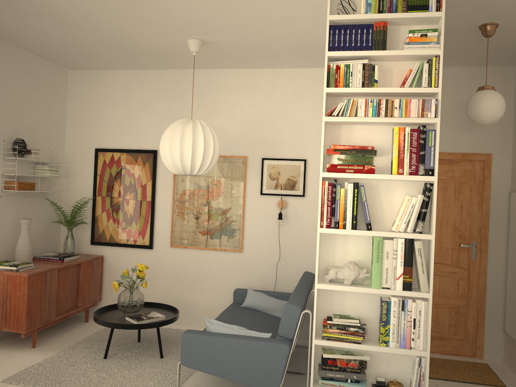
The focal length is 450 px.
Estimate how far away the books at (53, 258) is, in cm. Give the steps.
Edges: (32, 258), (78, 258)
Actual size ≈ 48.3 cm
Apparent size = 78 - 32 = 46 px
Distance = focal length · actual size / apparent size = 450 · 48.3 / 46 = 472.5 cm
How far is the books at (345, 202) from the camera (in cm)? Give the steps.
Edges: (346, 182), (344, 229)
Actual size ≈ 31.0 cm
Apparent size = √((346 - 344)² + (229 - 182)²) = 47 px
Distance = focal length · actual size / apparent size = 450 · 31.0 / 47 = 296.8 cm
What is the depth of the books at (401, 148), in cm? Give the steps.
Edges: (402, 127), (400, 175)
Actual size ≈ 30.8 cm
Apparent size = √((402 - 400)² + (175 - 127)²) = 48 px
Distance = focal length · actual size / apparent size = 450 · 30.8 / 48 = 288.8 cm
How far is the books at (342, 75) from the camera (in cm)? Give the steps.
Edges: (342, 63), (341, 87)
Actual size ≈ 15.9 cm
Apparent size = √((342 - 341)² + (87 - 63)²) = 24 px
Distance = focal length · actual size / apparent size = 450 · 15.9 / 24 = 298.1 cm
